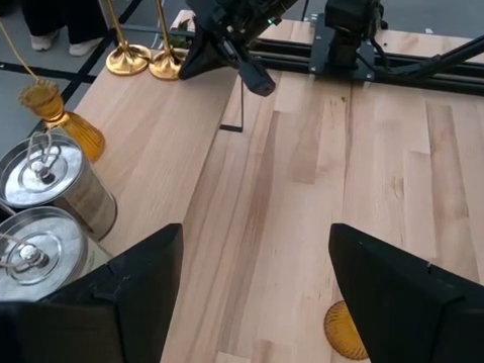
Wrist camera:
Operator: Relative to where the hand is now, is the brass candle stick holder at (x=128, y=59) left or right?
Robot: left
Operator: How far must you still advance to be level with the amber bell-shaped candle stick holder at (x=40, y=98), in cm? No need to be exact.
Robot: 24 centimeters
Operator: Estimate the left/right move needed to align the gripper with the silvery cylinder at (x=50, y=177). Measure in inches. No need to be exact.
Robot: left: 6 inches
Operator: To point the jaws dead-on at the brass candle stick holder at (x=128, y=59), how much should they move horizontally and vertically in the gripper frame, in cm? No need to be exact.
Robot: left: 16 centimeters; up: 6 centimeters
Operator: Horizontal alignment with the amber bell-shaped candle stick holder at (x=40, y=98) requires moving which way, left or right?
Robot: left
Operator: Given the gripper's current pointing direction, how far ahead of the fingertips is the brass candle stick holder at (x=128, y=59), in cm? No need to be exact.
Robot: 41 centimeters
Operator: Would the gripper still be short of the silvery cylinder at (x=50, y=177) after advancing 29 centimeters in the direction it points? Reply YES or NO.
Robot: NO
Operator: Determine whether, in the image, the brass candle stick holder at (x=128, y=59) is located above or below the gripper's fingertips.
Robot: above
